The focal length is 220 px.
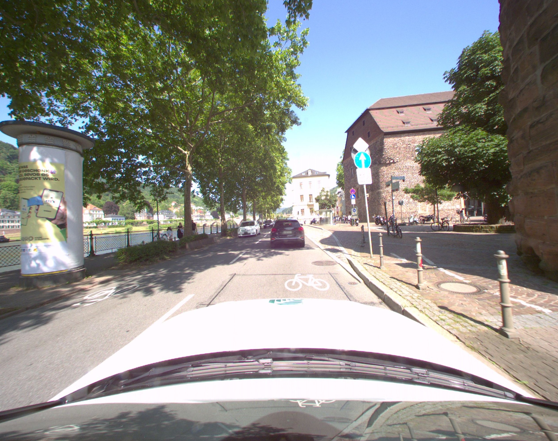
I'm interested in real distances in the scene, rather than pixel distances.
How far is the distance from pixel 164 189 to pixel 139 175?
286 centimetres

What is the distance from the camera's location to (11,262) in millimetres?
8115

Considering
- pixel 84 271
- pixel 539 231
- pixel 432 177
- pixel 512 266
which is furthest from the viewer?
pixel 432 177

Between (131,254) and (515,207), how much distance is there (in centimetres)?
1144

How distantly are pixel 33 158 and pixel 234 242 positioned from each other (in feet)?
37.9

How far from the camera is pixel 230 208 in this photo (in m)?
40.8

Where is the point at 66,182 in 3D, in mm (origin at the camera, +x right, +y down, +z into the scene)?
(-6080, -1069, 6303)

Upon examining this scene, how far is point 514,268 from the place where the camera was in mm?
4464

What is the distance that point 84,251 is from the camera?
683cm

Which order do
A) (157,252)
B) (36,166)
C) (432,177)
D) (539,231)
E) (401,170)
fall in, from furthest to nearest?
(401,170), (432,177), (157,252), (36,166), (539,231)

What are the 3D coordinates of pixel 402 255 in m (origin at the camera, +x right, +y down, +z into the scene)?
(3.90, 1.08, 6.73)

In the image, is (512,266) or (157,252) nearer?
(512,266)

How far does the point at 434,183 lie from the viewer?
570 inches

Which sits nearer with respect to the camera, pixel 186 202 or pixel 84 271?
pixel 84 271

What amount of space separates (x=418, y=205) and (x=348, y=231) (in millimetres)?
21812

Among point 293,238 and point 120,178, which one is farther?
point 120,178

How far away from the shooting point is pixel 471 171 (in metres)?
12.2

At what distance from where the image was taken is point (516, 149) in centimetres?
423

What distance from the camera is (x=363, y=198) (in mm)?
41578

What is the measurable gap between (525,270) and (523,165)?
207 cm

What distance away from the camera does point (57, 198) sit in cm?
612

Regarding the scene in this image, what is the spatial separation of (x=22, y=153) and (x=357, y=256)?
33.4 ft

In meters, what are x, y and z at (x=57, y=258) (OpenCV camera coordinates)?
(-6.10, 1.02, 6.09)
